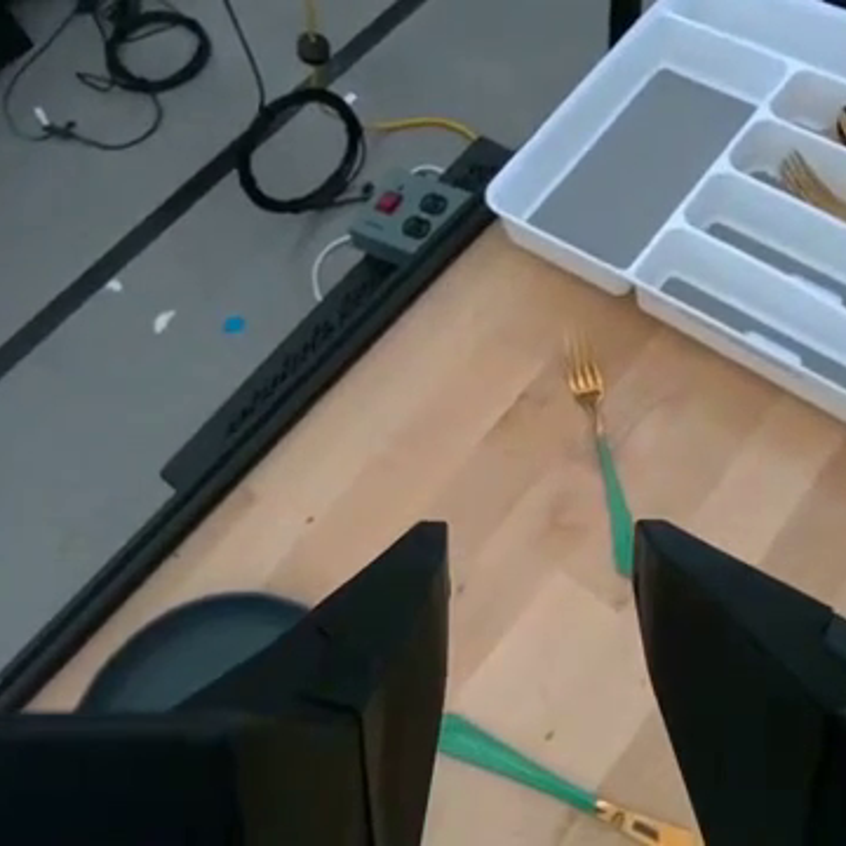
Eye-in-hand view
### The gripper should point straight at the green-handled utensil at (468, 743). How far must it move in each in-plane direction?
Left by 1.2 centimetres, down by 26.2 centimetres

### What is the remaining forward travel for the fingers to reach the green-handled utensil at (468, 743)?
Roughly 25.2 centimetres

